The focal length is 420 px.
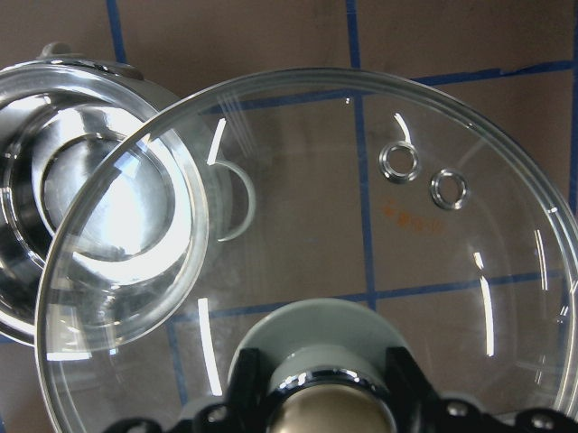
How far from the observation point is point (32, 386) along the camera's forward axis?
1.700 ft

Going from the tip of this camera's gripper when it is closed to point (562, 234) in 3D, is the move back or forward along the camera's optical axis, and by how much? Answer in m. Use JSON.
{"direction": "forward", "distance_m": 0.030}

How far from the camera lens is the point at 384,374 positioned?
0.147 meters

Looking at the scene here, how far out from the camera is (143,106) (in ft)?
1.049

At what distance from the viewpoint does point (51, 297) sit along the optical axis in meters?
0.189

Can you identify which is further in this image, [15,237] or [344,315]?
[15,237]

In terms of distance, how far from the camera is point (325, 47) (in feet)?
1.426

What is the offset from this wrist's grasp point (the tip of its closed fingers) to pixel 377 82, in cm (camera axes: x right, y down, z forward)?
(2.6, -11.9, 2.7)

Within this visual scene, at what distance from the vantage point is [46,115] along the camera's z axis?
1.220 ft

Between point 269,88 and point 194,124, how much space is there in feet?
0.131

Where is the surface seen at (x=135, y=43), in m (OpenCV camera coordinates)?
(-0.164, -0.176, 0.431)

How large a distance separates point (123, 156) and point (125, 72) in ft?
0.675

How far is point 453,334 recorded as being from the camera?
17.91 inches

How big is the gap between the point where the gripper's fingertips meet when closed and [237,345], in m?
0.193

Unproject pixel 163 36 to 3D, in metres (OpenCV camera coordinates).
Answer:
(-0.135, -0.183, 0.429)

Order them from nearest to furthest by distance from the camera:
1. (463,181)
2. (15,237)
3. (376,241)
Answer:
1. (463,181)
2. (15,237)
3. (376,241)

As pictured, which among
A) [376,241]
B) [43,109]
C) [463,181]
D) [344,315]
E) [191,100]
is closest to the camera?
[344,315]

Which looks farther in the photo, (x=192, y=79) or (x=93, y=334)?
(x=192, y=79)

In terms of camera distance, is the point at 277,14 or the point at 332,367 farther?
the point at 277,14

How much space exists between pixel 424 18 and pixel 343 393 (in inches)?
16.38

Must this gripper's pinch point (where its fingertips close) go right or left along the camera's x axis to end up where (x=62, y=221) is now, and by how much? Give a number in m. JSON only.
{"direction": "left", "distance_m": 0.111}

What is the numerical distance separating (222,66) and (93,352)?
32.0 centimetres

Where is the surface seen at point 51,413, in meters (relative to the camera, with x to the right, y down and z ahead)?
(-0.109, 0.089, 0.185)

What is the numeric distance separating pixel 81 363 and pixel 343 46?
37.3cm

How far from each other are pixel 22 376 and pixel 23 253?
7.89 inches

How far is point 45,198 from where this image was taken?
428 mm

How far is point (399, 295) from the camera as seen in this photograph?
50.0 cm
